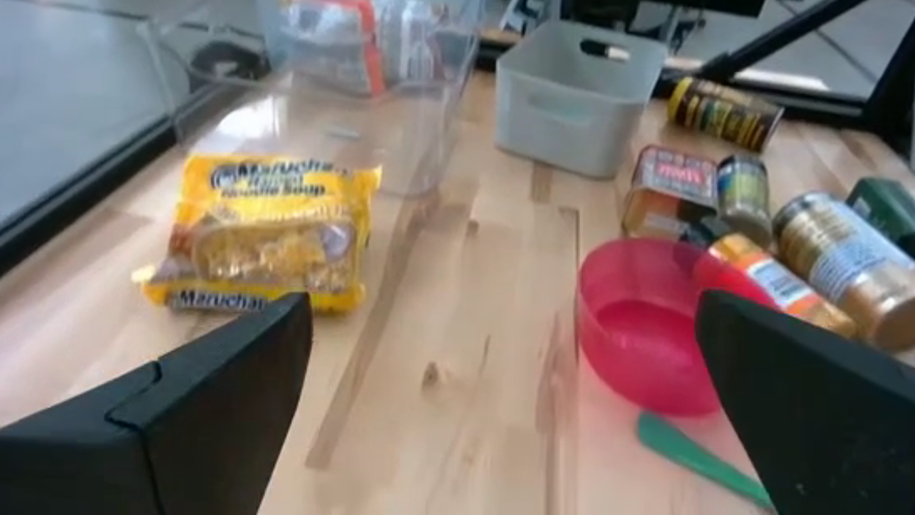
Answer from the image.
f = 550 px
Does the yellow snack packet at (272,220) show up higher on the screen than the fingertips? yes
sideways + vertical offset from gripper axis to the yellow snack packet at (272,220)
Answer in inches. 5.0 in to the left, then 2.4 in down
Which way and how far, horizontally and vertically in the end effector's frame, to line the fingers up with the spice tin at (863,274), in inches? 9.8 in to the right, then 3.8 in down
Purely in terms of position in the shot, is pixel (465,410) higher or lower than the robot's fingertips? lower
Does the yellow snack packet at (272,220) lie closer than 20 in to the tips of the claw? yes
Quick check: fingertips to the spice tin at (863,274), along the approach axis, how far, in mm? roughly 216 mm
